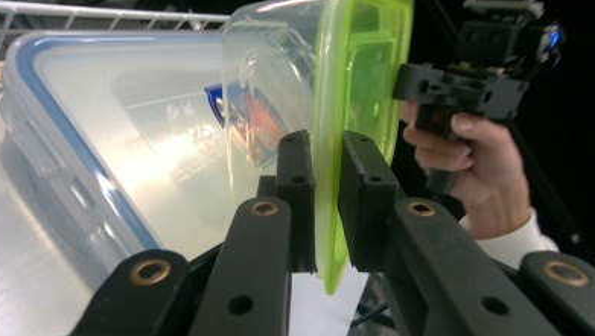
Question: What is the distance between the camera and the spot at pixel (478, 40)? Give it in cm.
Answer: 27 cm.

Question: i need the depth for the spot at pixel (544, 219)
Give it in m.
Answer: Looks like 1.17 m.

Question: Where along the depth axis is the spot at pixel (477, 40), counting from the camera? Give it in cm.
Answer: Around 27 cm.

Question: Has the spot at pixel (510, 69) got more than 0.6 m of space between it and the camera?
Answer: no

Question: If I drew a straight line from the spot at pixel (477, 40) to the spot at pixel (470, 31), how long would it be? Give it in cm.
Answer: They're about 1 cm apart.

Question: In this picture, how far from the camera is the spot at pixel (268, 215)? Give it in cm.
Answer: About 7 cm.

